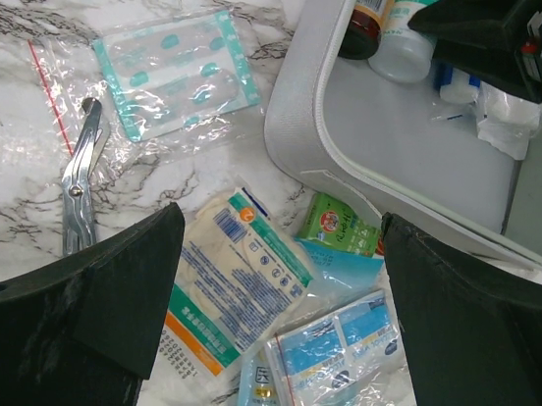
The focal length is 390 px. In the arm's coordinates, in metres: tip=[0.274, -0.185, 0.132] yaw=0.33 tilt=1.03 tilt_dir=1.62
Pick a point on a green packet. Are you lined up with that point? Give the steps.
Green packet: at (334, 227)
Spot straight below the gripper: (214, 218)
Error right in the image ≈ 0.081 m
Error up in the image ≈ -0.007 m
Image right, in the arm's axes = (cos(yaw), sin(yaw)) = (cos(0.33), sin(0.33)) = (0.946, 0.324)
Image up, in the arm's axes = (-sin(yaw), cos(yaw)) = (-0.324, 0.946)
Move = error right * image right + error up * image up = 0.081 * (0.946, 0.324) + (-0.007) * (-0.324, 0.946) = (0.079, 0.020) m
Target = tip + move = (0.274, -0.185) + (0.079, 0.020) = (0.353, -0.165) m
Distance to move = sqrt(0.079^2 + 0.020^2) = 0.081 m
Lined up (within 0.02 m)? 0.081 >= 0.02, so no
